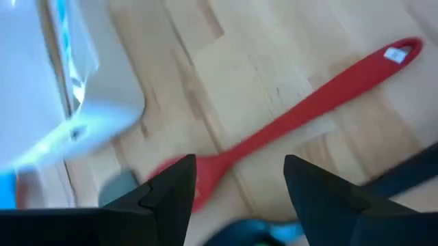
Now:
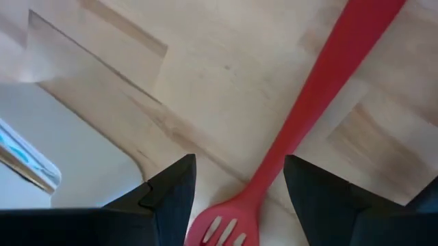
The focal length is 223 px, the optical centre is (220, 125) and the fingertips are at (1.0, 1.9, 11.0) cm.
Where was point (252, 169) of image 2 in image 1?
[230, 144]
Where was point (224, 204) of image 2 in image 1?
[197, 159]
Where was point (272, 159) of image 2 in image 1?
[250, 143]
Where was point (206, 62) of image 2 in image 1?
[244, 58]
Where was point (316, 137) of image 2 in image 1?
[288, 142]
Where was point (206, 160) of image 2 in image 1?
[201, 123]
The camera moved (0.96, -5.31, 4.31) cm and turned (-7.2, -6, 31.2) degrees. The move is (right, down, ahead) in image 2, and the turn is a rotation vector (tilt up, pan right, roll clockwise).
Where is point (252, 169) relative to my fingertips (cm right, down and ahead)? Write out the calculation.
In image 1: (230, 144)
Lens distortion: small
Corrected for the turn = (230, 144) rotated by (7.2, 6, -31.2) degrees = (253, 103)
Disparity in y = 103 - 169 = -66 px
Pixels from centre = 103 - 125 = -22 px
Depth = (focal length * move down - pixels from centre * move ahead) / disparity = (223 * (-5.31) - (-22) * 4.31) / (-66) = (-1184.13 - (-94.82)) / (-66) = -1089.31 / (-66) = 16.5 cm
Right of the camera = (x - centre x) * depth / focal length = (252 - 220) * 16.5 / 223 = 2.4 cm
Down from the camera = (y - centre y) * depth / focal length = (169 - 125) * 16.5 / 223 = 3.3 cm
Offset = (right, down, depth) - fingertips = (2.4, 3.3, 16.5) - (1.0, 1.9, 11.0) = (1.4, 1.4, 5.5) cm
Would the fingertips close on that exact spot? no
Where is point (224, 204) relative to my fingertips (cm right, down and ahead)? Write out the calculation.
In image 1: (197, 159)
Lens distortion: small
Corrected for the turn = (197, 159) rotated by (7.2, 6, -31.2) degrees = (233, 133)
Disparity in y = 133 - 204 = -71 px
Pixels from centre = 133 - 125 = 8 px
Depth = (focal length * move down - pixels from centre * move ahead) / disparity = (223 * (-5.31) - 8 * 4.31) / (-71) = (-1184.13 - 34.48) / (-71) = -1218.61 / (-71) = 17.2 cm
Right of the camera = (x - centre x) * depth / focal length = (224 - 220) * 17.2 / 223 = 0.3 cm
Down from the camera = (y - centre y) * depth / focal length = (204 - 125) * 17.2 / 223 = 6.1 cm
Offset = (right, down, depth) - fingertips = (0.3, 6.1, 17.2) - (1.0, 1.9, 11.0) = (-0.7, 4.2, 6.2) cm
Would the fingertips close on that exact spot? no
